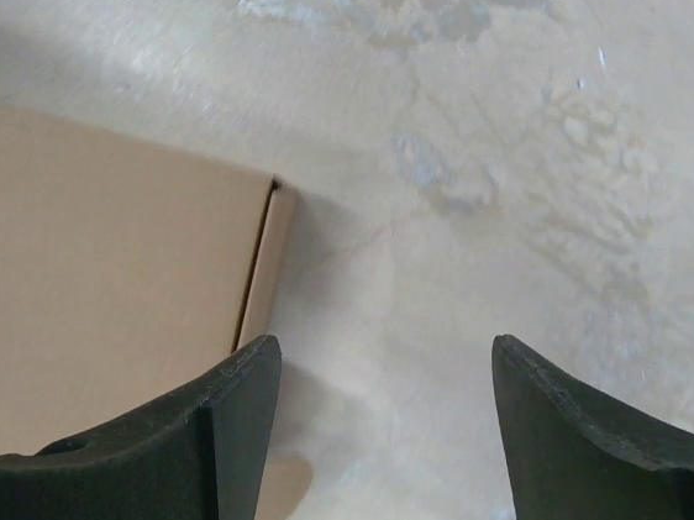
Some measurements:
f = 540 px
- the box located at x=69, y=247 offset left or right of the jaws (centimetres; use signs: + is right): -9.3
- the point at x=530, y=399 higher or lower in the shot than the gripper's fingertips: lower
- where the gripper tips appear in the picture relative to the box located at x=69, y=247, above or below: below
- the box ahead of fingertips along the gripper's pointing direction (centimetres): 2.6
